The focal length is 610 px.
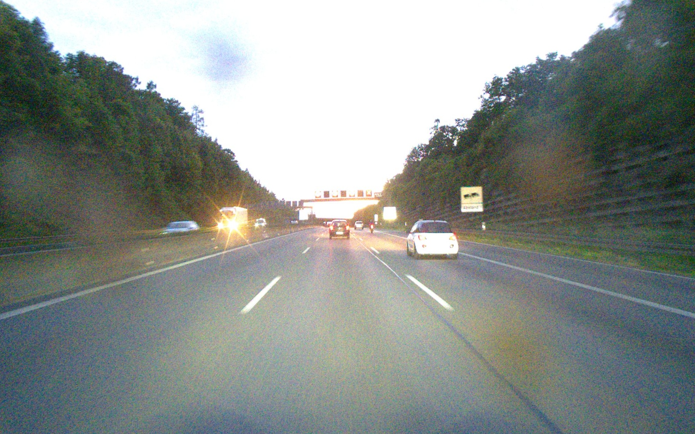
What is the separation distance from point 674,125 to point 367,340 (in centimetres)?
2497

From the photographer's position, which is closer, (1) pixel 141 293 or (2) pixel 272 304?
(2) pixel 272 304

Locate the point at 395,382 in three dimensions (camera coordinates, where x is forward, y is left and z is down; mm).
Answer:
(5715, -448, 1475)

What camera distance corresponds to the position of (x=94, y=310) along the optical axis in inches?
408

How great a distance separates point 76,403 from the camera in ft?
16.8

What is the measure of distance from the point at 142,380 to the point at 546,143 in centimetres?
4355

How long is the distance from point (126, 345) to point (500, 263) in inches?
606

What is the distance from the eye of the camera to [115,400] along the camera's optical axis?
17.0ft

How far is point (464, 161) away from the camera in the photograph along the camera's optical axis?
73594 millimetres

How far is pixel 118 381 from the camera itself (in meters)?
5.80

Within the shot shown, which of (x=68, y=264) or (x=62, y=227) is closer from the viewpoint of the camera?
(x=68, y=264)

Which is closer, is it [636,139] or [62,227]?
[636,139]

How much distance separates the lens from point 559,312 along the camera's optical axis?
983cm

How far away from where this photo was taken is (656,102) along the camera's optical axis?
1206 inches

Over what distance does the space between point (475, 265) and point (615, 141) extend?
18001mm

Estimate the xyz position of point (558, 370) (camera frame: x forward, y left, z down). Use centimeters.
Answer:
(622, -216, 149)

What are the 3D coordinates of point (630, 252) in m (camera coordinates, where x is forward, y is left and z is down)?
(22.08, -10.28, 1.24)

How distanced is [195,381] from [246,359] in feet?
3.12

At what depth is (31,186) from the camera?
72.0 meters

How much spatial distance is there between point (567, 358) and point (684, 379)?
1.22 meters

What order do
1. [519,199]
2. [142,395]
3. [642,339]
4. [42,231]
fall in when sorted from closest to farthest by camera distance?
[142,395], [642,339], [519,199], [42,231]

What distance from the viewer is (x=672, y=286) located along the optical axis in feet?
45.0

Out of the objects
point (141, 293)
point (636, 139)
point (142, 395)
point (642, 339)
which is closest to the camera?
point (142, 395)
